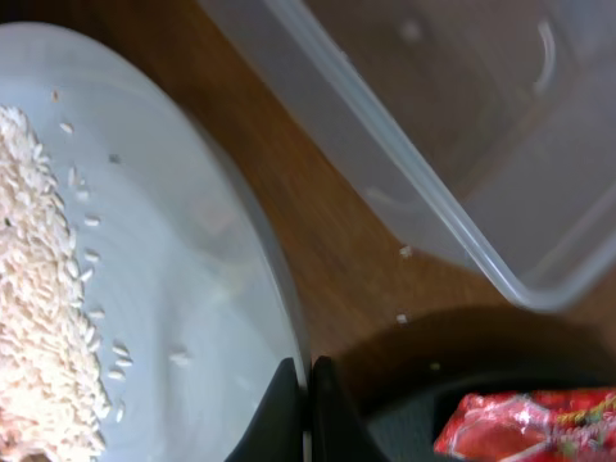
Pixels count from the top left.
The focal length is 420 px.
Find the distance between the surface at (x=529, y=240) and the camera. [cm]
25.1 centimetres
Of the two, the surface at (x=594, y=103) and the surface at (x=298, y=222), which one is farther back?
the surface at (x=594, y=103)
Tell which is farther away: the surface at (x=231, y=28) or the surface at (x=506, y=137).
the surface at (x=506, y=137)
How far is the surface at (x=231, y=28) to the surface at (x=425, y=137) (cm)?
11.5 centimetres
